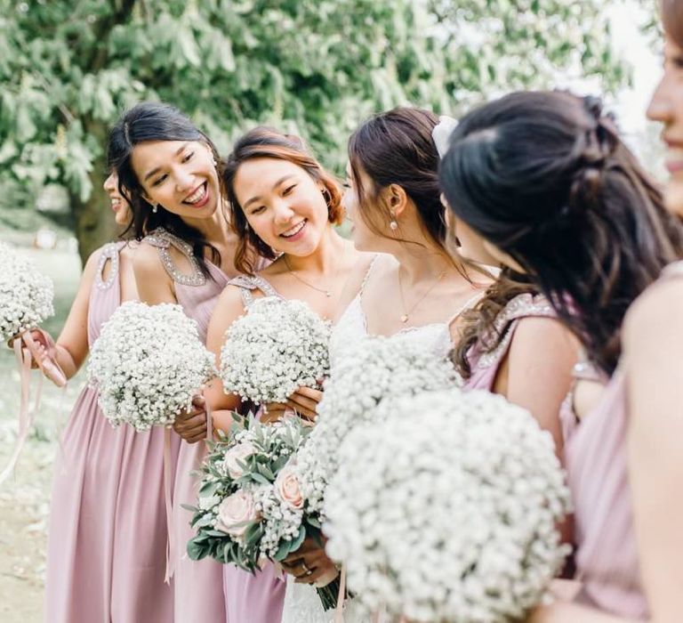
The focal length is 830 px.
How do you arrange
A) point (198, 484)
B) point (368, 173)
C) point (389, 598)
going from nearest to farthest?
1. point (389, 598)
2. point (368, 173)
3. point (198, 484)

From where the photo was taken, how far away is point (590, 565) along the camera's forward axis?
1.49 m

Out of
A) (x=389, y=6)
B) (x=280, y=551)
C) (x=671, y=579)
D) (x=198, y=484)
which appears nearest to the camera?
(x=671, y=579)

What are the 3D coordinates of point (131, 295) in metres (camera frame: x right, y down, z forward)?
(-1.00, -0.08, 3.96)

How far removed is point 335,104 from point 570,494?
675cm

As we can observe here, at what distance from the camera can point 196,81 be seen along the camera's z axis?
7375 mm

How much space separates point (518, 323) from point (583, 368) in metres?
0.31

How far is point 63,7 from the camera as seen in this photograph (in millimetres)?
7496

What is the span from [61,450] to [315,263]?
1.59m

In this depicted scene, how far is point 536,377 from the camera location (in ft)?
6.19

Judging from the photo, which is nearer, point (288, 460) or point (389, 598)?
point (389, 598)

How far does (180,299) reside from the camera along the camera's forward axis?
3.88m

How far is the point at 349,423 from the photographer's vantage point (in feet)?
6.56

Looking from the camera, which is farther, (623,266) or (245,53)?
(245,53)

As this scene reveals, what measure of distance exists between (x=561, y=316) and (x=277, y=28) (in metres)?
6.53

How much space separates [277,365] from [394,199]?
2.38 ft

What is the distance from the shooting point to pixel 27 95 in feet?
22.3

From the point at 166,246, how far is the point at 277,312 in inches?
43.8

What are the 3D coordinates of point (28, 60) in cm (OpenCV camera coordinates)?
(-265, -213, 701)

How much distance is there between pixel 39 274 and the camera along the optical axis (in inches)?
147

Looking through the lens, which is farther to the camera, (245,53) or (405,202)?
(245,53)

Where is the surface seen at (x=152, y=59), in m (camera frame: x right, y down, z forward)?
(-1.61, -2.14, 7.04)

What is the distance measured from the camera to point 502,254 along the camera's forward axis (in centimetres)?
181
